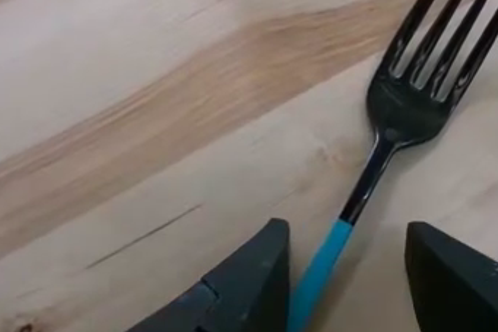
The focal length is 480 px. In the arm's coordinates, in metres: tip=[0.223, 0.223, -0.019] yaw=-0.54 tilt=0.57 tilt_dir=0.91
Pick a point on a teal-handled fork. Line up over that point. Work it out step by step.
Teal-handled fork: pixel (416, 100)
Where the gripper would land: (355, 244)
Gap right in the image ~ 0.012 m
Gap up in the image ~ 0.031 m
Image right, in the arm's axes = (cos(yaw), sin(yaw)) = (cos(-0.54), sin(-0.54)) = (0.858, -0.514)
Image up, in the arm's axes = (-sin(yaw), cos(yaw)) = (0.514, 0.858)
Move = gap right * image right + gap up * image up = 0.012 * (0.858, -0.514) + 0.031 * (0.514, 0.858) = (0.026, 0.020) m
New position = tip + move = (0.223, 0.223) + (0.026, 0.020) = (0.249, 0.243) m
Distance to move = sqrt(0.026**2 + 0.020**2) = 0.033 m
Lined up before the move (within 0.02 m)? 0.033 >= 0.02, so no
